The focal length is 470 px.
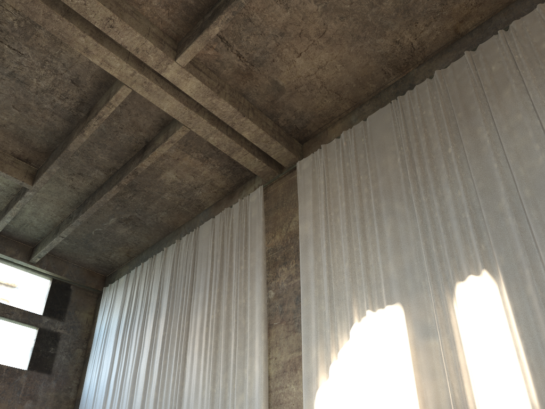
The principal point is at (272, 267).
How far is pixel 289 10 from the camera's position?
8372 millimetres

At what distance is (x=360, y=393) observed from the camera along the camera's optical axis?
7.20 meters

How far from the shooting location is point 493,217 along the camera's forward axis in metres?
6.75

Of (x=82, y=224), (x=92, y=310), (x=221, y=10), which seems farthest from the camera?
(x=92, y=310)

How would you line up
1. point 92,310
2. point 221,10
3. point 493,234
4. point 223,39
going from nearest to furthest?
point 493,234 → point 221,10 → point 223,39 → point 92,310

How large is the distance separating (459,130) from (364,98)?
2747mm

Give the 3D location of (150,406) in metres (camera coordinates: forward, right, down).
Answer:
(11.23, -2.93, 3.33)

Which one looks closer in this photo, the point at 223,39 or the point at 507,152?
the point at 507,152

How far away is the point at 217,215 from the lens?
1236cm

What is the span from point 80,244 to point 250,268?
7.19 metres

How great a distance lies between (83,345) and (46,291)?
28.8m

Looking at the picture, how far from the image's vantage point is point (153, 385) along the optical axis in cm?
1151

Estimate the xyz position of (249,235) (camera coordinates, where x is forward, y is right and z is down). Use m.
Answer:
(10.97, -0.54, -0.75)

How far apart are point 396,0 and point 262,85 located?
2.97 meters

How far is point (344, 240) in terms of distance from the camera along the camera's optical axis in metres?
8.67

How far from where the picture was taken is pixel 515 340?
600 cm

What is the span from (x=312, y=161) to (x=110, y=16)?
475 cm

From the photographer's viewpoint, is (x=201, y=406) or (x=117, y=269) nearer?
(x=201, y=406)

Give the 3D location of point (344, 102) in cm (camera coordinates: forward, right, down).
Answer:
(1009, 156, -356)

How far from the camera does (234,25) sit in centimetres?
860

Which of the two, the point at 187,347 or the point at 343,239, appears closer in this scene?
the point at 343,239

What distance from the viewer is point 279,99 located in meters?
10.0

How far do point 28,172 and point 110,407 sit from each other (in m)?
6.44
